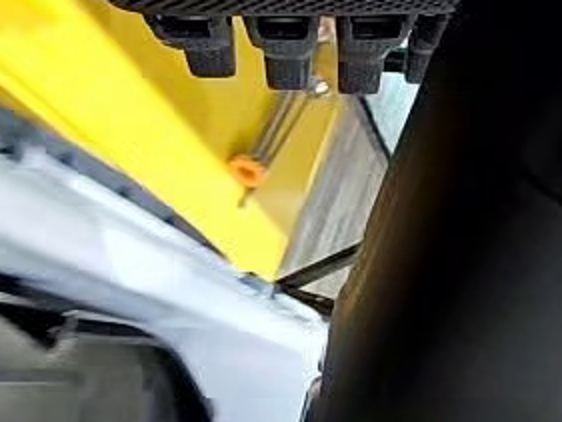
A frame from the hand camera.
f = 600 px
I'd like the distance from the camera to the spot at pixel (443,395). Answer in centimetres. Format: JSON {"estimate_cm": 7.1}
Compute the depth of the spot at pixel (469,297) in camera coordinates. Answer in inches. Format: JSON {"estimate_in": 2.5}
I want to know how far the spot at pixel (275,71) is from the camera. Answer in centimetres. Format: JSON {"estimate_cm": 14.5}
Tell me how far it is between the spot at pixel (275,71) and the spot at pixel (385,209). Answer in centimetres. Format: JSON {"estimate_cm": 8.1}
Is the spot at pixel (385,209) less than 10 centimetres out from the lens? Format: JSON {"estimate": true}
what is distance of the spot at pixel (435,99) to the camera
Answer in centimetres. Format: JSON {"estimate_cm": 6.2}
